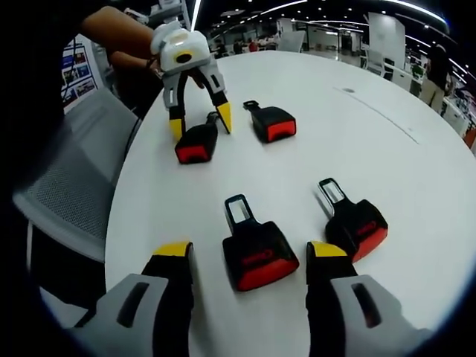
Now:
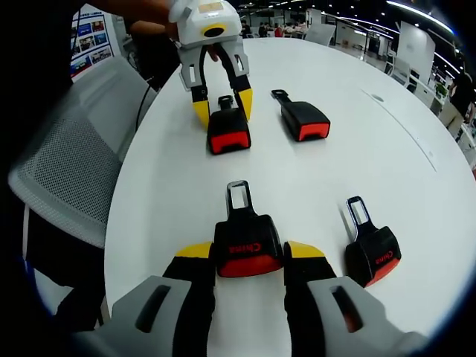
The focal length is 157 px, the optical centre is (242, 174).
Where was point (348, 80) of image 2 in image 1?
[318, 80]
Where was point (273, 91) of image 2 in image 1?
[244, 103]
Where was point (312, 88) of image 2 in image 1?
[282, 93]
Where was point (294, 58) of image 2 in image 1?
[266, 69]
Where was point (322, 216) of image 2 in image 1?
[296, 201]
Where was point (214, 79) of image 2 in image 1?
[192, 100]
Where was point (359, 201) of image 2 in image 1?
[332, 182]
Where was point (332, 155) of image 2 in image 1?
[301, 148]
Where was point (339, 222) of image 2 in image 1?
[315, 204]
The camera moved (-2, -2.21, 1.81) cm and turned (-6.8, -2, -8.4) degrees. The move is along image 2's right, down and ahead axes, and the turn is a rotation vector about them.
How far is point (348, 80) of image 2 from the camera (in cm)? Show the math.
In image 1: (318, 80)
Lens distortion: too large to triangulate
Estimated depth ≈ 34.6 cm
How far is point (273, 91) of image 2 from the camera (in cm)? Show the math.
In image 1: (244, 103)
Lens distortion: too large to triangulate
Estimated depth ≈ 27.1 cm
